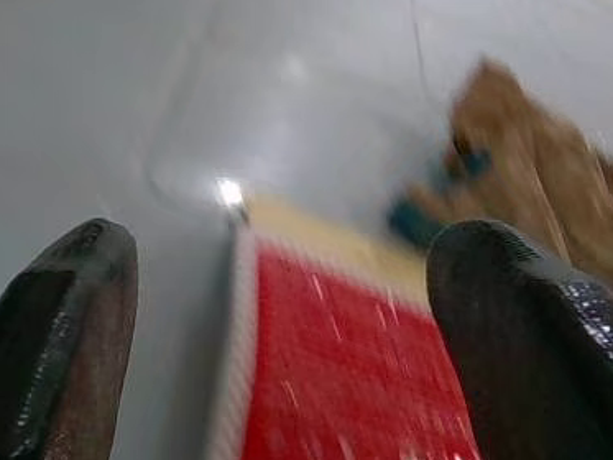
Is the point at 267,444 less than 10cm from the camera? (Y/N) N
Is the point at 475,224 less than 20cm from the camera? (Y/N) Y
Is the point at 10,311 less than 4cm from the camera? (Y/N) N
